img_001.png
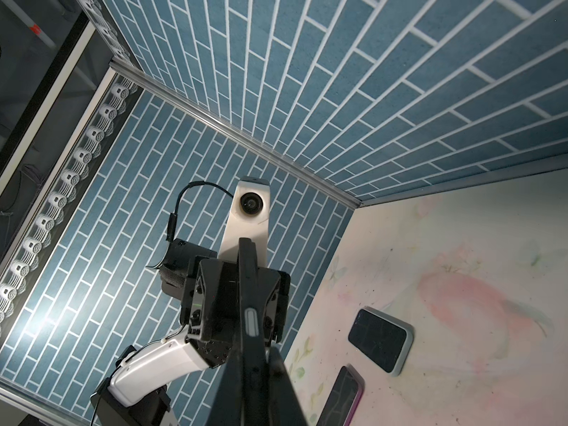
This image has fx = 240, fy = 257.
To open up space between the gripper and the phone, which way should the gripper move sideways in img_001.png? left
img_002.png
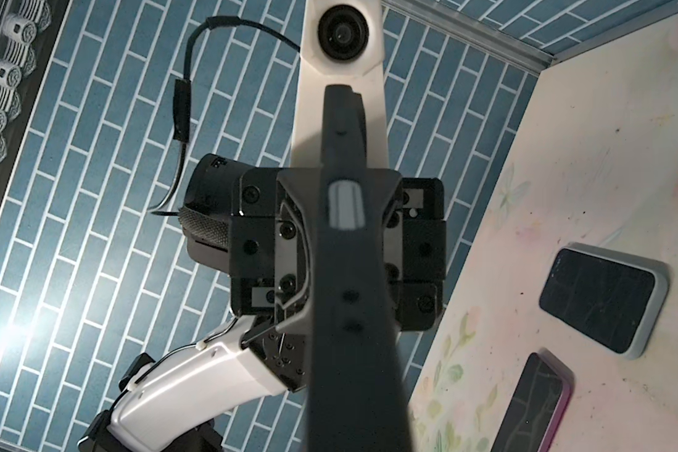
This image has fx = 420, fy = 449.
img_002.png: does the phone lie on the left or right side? right
